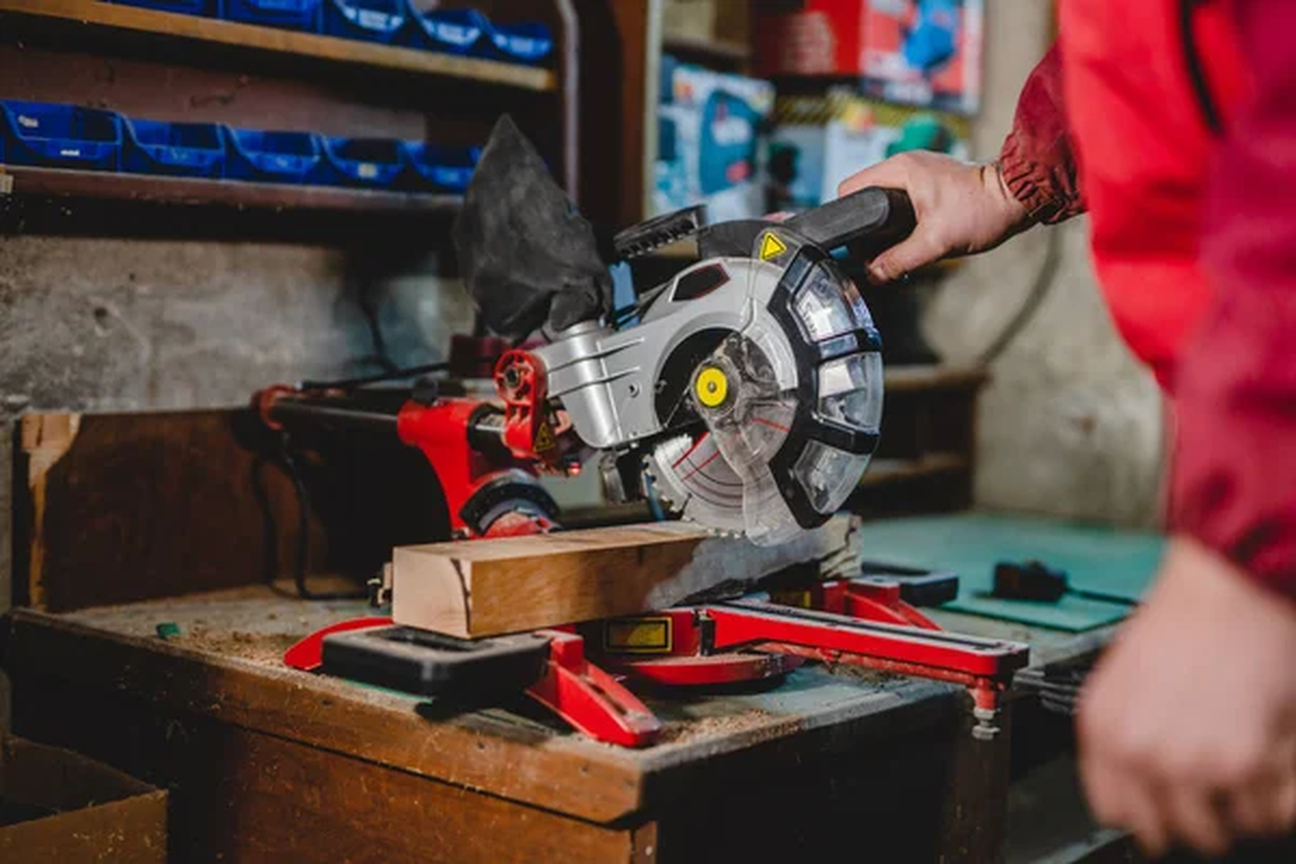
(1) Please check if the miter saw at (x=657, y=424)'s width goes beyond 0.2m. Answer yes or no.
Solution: Yes
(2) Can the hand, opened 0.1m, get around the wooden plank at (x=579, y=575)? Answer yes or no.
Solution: Yes
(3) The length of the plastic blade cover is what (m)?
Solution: 0.20
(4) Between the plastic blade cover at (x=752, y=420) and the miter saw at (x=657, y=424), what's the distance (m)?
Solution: 0.09
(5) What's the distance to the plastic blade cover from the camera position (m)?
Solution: 1.86
